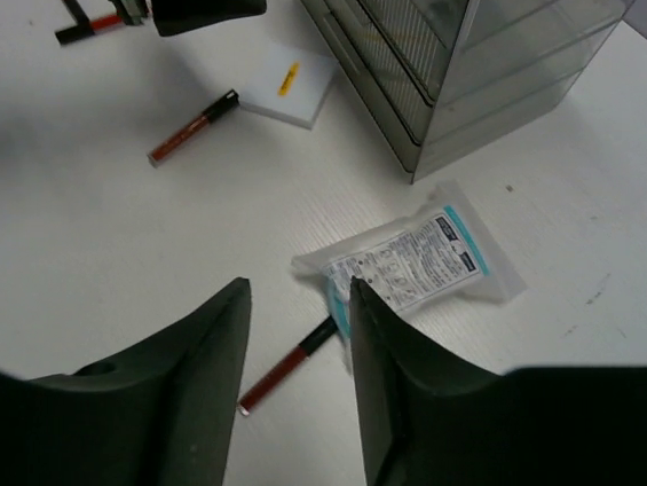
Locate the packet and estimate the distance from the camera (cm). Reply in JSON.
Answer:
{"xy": [410, 260], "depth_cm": 33.5}

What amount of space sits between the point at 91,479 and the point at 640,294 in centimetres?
42.0

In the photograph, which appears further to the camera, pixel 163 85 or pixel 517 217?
pixel 163 85

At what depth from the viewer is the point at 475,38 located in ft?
0.842

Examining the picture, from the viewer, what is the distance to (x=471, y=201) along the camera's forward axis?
15.53 inches

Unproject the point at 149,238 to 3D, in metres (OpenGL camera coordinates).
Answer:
(-0.155, 0.004, -0.396)

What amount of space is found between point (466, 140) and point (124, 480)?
368mm

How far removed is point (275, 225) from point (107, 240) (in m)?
0.152

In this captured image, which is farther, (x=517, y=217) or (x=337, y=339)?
(x=517, y=217)

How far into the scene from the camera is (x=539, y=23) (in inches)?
10.86

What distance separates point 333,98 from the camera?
433mm

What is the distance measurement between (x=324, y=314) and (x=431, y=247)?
0.335 feet

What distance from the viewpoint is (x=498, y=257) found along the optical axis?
0.377m

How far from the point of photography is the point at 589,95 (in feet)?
1.389

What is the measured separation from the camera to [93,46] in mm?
469

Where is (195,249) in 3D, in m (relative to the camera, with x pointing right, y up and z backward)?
(-0.112, -0.005, -0.391)

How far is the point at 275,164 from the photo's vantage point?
41.4cm

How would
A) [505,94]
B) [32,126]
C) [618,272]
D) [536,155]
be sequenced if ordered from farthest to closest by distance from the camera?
[32,126]
[536,155]
[618,272]
[505,94]
